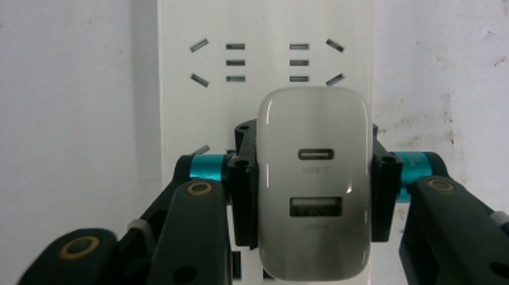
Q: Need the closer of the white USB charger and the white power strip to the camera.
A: The white USB charger.
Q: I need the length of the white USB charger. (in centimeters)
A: 4.3 cm.
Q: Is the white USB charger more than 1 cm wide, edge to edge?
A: Yes.
